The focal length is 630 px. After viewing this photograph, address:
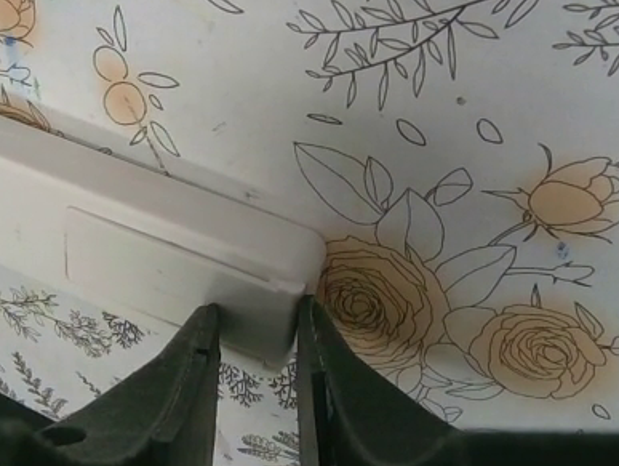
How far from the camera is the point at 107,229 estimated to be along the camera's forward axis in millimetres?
146

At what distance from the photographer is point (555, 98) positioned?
12.0 cm

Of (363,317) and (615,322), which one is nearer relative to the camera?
(615,322)

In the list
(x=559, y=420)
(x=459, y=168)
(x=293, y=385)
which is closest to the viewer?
(x=459, y=168)

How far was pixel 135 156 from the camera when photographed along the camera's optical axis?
0.161 metres

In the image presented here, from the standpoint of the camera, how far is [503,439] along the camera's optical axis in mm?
35

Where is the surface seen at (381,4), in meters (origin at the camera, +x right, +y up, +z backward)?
(0.014, 0.044, -0.123)

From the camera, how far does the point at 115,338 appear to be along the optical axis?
0.198 meters

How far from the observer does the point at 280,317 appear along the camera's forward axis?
14.2 cm

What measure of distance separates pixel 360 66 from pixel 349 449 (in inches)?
3.32

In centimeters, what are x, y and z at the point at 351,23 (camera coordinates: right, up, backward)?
(0.8, 4.2, -12.6)

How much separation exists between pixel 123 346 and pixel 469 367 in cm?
10.8

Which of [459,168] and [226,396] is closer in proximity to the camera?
[459,168]

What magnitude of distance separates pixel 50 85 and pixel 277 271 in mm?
79

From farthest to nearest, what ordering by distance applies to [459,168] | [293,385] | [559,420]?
[293,385], [559,420], [459,168]

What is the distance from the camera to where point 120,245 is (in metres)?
0.147

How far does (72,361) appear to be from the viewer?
212 mm

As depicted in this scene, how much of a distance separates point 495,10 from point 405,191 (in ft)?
0.134

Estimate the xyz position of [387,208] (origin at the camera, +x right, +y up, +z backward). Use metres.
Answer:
(0.017, 0.005, -0.143)

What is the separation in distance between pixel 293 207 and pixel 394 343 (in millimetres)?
43

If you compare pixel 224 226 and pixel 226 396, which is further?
pixel 226 396

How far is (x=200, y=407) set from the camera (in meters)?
0.098

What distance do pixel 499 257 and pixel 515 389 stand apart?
3.7 centimetres
